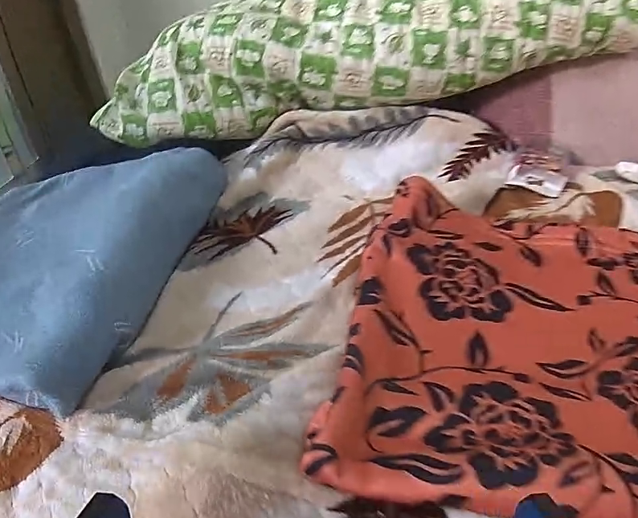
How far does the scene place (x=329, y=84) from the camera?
529 millimetres

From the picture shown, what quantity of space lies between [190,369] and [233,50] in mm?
368

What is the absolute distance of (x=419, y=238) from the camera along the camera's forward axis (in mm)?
358

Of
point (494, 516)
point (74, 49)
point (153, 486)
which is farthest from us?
point (74, 49)

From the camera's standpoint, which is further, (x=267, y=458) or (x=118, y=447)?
(x=118, y=447)

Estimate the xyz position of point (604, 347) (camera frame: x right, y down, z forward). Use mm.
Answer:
(179, 47, 268)

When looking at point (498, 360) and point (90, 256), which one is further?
point (90, 256)

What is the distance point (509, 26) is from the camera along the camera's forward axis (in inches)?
18.15

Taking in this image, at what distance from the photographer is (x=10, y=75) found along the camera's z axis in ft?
2.77

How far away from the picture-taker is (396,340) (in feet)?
0.95

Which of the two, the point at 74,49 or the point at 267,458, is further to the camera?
the point at 74,49

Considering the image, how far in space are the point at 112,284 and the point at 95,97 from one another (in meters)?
0.91

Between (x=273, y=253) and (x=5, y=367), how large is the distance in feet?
0.80

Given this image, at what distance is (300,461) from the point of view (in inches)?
9.72

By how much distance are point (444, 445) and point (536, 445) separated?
0.05 metres

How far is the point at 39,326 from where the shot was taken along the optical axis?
32.1 centimetres

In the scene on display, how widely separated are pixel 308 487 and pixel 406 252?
0.560 ft

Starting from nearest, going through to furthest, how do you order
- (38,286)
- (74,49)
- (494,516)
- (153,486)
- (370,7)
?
(494,516)
(153,486)
(38,286)
(370,7)
(74,49)

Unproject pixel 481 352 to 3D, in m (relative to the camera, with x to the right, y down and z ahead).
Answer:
(0.099, 0.054, 0.285)

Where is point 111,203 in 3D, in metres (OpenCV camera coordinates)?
(-0.195, -0.059, 0.438)

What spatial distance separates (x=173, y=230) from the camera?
43.8cm

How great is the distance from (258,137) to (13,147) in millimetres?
646

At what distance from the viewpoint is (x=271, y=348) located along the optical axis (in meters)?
0.33
